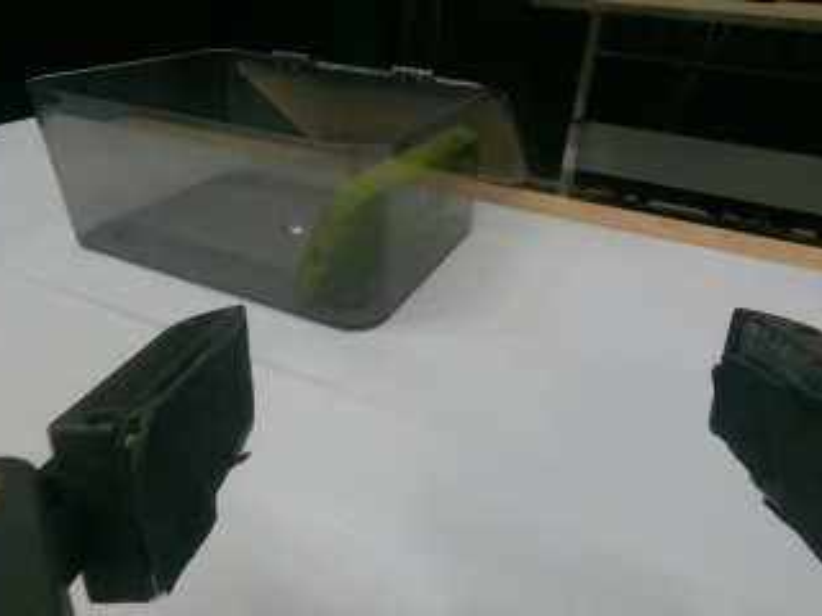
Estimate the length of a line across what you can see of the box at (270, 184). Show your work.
Physical size ≈ 24.8 cm
Endpoints: (53, 157), (469, 210)
Size in pixels = √((469 - 53)² + (210 - 157)²) = 419 px
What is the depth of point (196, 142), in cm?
27.1
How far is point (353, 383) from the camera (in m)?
0.257
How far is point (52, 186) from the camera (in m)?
0.437
